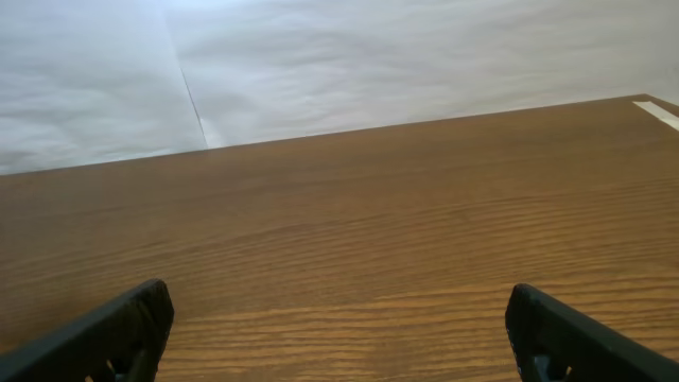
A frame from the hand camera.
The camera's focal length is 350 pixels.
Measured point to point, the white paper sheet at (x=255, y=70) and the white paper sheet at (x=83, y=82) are 286 mm apart.
